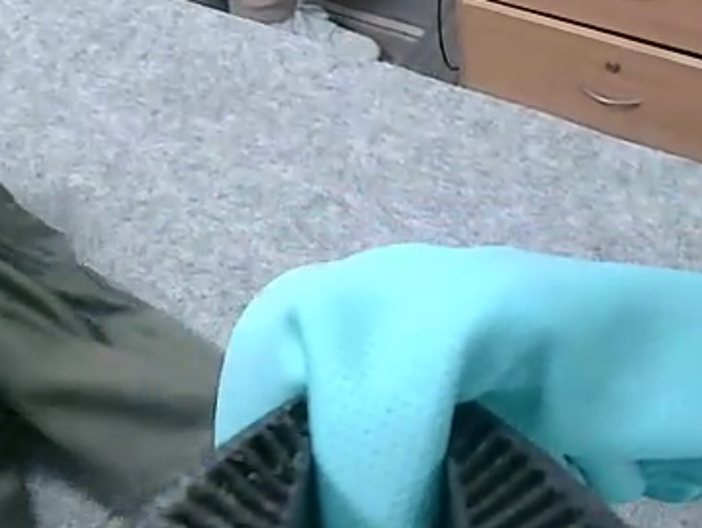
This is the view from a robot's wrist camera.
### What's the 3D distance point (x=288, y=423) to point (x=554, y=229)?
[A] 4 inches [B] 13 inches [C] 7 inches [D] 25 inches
[B] 13 inches

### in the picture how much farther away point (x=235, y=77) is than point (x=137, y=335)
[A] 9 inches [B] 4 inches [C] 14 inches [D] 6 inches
[B] 4 inches

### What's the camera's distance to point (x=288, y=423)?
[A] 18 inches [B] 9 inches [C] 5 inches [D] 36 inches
[C] 5 inches

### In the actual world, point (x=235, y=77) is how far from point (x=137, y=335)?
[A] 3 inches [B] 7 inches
[B] 7 inches

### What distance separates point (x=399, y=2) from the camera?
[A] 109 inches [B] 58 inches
[B] 58 inches

